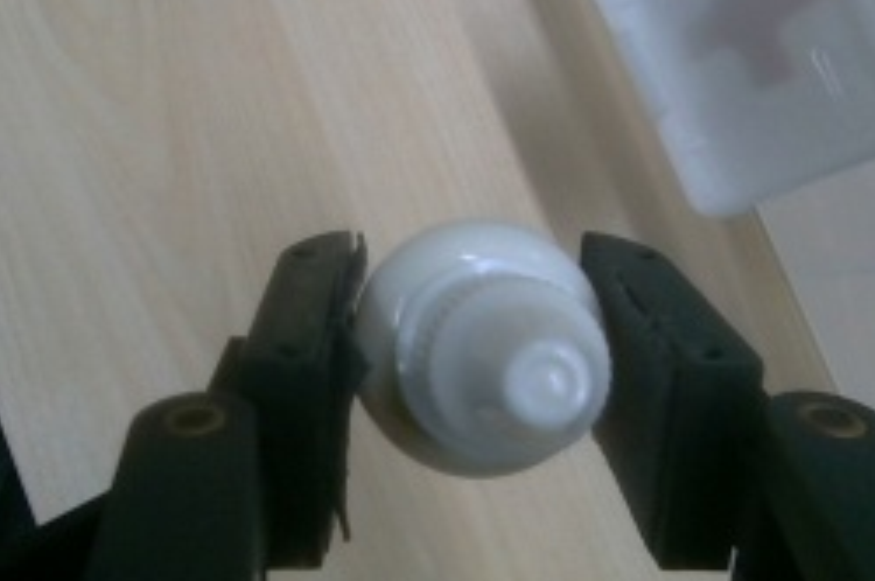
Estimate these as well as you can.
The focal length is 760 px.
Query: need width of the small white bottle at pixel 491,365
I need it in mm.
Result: 28
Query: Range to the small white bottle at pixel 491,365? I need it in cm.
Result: 7.4
